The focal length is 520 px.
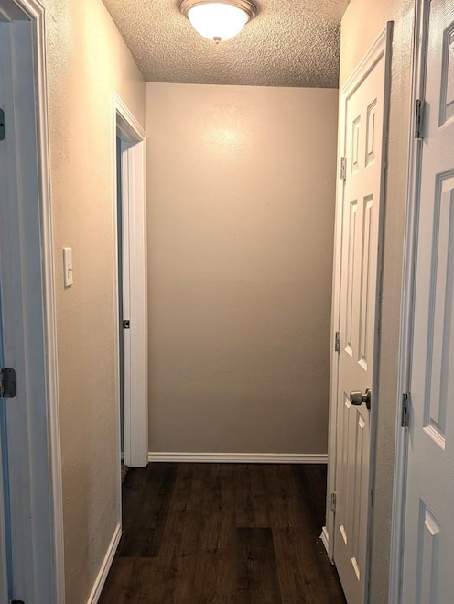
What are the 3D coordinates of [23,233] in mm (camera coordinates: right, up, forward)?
(-583, 196, 1523)

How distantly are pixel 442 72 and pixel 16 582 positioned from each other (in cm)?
187

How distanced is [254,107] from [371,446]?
2443mm

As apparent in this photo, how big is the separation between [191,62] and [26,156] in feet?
6.03

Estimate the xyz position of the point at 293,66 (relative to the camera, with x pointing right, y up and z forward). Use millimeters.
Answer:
(385, 1360, 3031)

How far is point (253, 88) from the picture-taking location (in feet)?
11.2

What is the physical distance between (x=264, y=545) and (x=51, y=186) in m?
1.97

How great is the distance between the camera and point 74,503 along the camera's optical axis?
6.22 feet

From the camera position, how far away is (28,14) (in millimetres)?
1427

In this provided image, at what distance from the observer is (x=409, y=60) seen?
4.71ft

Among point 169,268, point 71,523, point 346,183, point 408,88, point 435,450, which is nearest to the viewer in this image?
point 435,450

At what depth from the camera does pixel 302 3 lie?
2213 mm

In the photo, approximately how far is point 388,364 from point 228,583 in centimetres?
135

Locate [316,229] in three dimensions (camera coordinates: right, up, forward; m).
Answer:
(0.60, 0.48, 3.47)

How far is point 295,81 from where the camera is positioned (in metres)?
3.29

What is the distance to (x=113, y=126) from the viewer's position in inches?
96.1

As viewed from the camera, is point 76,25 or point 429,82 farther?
point 76,25

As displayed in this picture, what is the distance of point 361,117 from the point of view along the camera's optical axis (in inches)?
80.4

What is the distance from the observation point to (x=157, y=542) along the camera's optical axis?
262 centimetres

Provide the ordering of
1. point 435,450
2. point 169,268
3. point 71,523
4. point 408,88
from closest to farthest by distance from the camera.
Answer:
point 435,450
point 408,88
point 71,523
point 169,268

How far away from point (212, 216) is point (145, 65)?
0.98 meters

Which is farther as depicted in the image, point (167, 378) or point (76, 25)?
point (167, 378)

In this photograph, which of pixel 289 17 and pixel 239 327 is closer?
pixel 289 17
